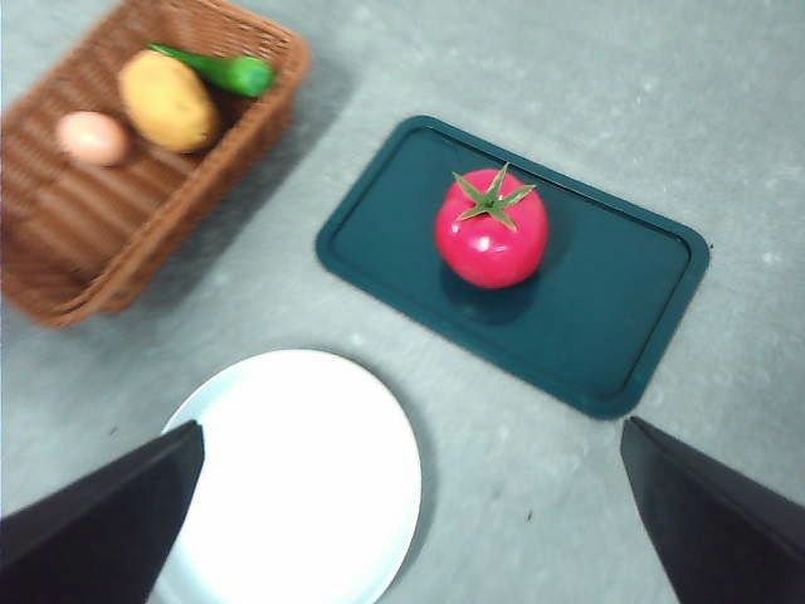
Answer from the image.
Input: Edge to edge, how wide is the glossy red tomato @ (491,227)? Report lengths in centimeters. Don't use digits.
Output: Eight centimetres.
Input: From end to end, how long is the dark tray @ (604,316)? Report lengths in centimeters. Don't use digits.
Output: Twenty-seven centimetres.
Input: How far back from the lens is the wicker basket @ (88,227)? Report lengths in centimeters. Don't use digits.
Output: Forty-seven centimetres.
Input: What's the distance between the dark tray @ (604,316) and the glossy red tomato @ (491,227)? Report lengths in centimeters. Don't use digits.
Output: Eleven centimetres.
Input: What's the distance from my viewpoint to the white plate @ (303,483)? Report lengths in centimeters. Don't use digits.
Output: Thirty-eight centimetres.
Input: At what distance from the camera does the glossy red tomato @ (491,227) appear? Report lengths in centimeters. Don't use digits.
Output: Thirty-seven centimetres.
